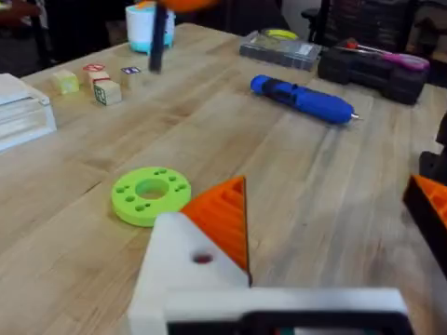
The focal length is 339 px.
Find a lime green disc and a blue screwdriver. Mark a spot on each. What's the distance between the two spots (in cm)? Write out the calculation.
Lime green disc: at (148, 193), depth ≈ 40.6 cm
Blue screwdriver: at (302, 97), depth ≈ 62.2 cm
Gap across the image ≈ 27.2 cm
Depth gap = 62.2 - 40.6 = 21.6 cm
Total distance = √(gap across the image² + depth gap²) = √(27.2² + 21.6²) = 34.7 cm
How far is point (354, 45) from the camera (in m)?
0.807
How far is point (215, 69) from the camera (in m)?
0.766
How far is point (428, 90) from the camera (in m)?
0.832
